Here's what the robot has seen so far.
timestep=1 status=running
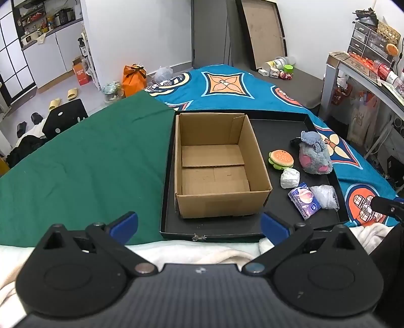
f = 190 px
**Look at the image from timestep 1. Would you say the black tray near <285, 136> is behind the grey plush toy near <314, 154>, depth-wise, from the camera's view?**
Yes.

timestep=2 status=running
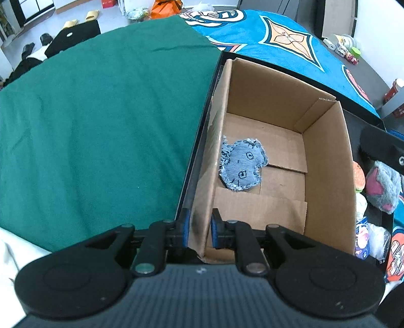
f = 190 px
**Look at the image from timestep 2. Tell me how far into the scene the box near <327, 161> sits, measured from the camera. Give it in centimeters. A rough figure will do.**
Approximately 18 centimeters.

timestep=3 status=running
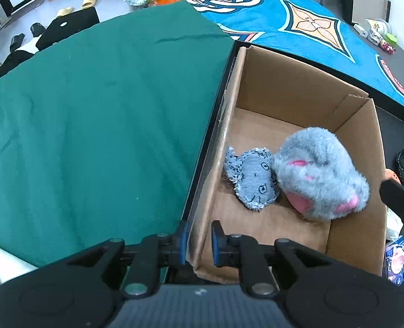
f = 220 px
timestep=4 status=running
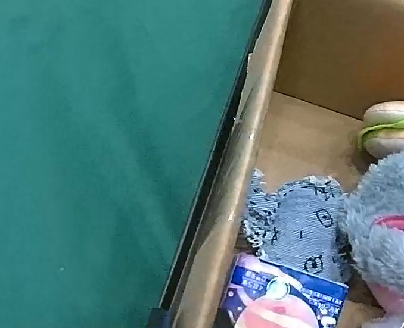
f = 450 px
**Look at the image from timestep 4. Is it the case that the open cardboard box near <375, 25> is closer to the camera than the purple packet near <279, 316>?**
No.

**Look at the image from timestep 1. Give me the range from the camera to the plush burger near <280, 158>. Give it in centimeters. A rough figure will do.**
Approximately 38 centimeters.

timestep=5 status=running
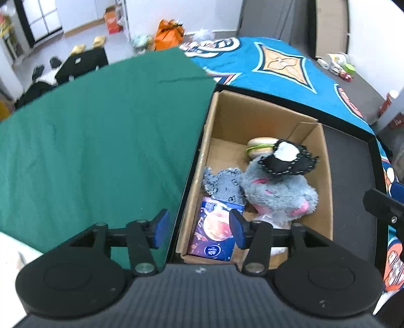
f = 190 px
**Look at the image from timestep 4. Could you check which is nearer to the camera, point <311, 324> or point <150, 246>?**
It's point <311, 324>.

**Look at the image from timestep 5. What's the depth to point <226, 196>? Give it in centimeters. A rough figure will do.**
It's 22 centimeters away.

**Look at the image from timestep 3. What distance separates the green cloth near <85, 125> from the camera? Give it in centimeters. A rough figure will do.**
Estimated at 26 centimeters.

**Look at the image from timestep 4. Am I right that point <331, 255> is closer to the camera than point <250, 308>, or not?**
No.

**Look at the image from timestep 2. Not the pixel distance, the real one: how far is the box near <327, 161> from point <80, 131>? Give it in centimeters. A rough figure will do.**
approx 33 centimeters

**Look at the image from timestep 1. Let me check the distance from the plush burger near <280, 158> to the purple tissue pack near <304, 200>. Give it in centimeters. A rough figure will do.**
Around 10 centimeters, point to point.

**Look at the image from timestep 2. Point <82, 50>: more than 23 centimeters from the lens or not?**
Yes.

